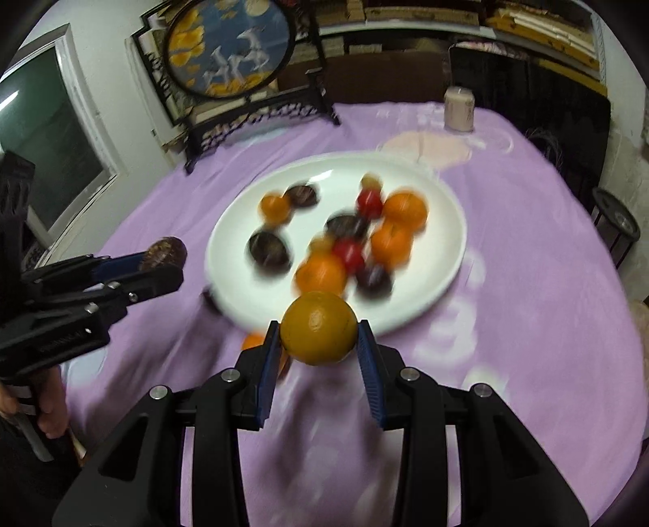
I'm wondering whether the orange is less wide than 0.72 inches. Answer in JSON.
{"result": false}
what is distance of the orange to the camera
[inches] Answer in JSON.
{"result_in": 4.2}
